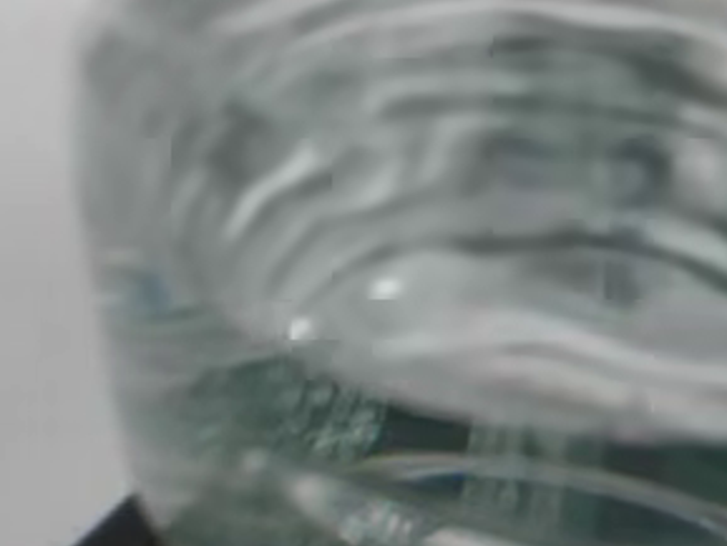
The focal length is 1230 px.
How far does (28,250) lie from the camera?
0.744 feet

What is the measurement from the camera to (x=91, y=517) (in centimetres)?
17.7

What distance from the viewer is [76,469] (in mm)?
185

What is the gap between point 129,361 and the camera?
0.201m

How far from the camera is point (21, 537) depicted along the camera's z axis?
0.175 metres

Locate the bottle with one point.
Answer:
[604, 285]
